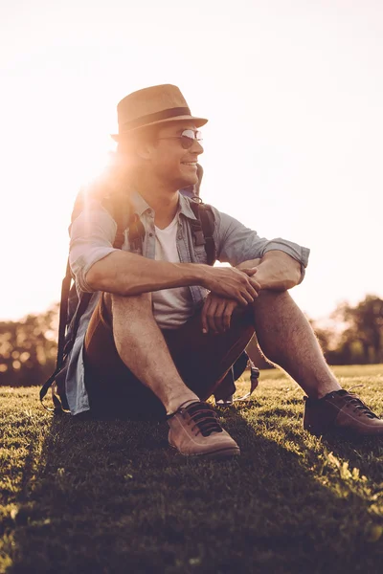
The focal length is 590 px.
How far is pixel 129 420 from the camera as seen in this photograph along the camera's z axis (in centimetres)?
464

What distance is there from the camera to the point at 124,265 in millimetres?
3779

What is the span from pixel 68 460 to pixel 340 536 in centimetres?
177

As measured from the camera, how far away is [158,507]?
2543mm

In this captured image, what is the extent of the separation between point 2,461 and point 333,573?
2234 millimetres

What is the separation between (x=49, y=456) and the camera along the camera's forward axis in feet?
11.7

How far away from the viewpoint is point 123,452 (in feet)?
11.8

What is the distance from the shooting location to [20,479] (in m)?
3.08

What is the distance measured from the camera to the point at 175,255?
4.68m

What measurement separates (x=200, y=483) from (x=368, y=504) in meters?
0.79

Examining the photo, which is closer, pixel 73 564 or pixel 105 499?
pixel 73 564

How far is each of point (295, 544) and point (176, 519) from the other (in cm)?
51

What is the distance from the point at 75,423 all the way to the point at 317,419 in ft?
6.11

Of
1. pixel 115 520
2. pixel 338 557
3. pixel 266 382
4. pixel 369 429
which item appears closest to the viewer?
pixel 338 557

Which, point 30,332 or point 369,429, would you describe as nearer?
point 369,429

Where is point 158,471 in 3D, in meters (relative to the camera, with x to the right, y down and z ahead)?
(-0.17, 0.98, 3.12)

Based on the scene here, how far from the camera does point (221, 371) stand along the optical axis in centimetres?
452

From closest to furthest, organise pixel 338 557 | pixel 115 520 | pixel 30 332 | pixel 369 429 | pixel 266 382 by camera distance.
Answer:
pixel 338 557, pixel 115 520, pixel 369 429, pixel 266 382, pixel 30 332

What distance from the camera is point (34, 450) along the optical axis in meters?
3.76

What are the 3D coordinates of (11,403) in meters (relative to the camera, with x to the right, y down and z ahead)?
(-1.89, 1.22, 6.20)

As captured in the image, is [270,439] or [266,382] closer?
[270,439]

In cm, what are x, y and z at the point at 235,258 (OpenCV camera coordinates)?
(36, -24, 491)

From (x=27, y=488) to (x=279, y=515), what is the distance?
50.1 inches
